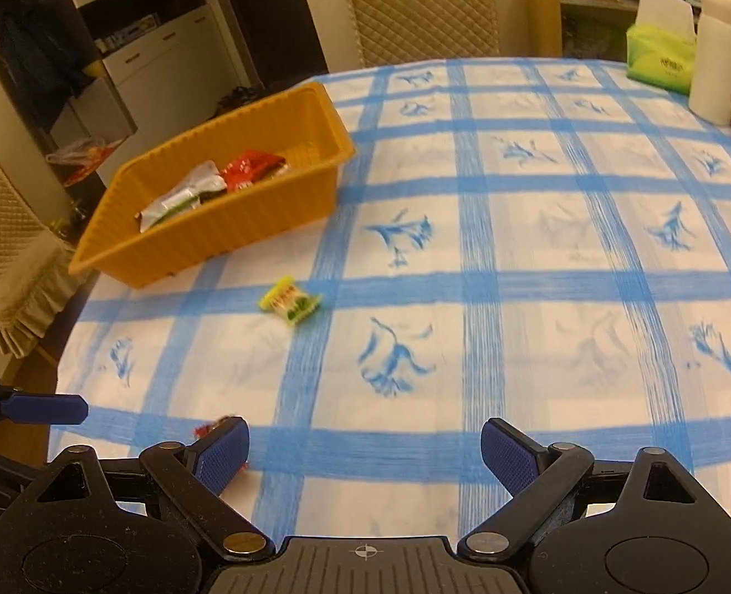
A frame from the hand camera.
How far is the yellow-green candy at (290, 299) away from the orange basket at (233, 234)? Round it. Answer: about 10 centimeters
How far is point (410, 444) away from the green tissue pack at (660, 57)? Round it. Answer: about 61 centimeters
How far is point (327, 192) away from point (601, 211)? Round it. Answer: about 23 centimeters
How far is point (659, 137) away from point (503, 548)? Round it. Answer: about 48 centimeters
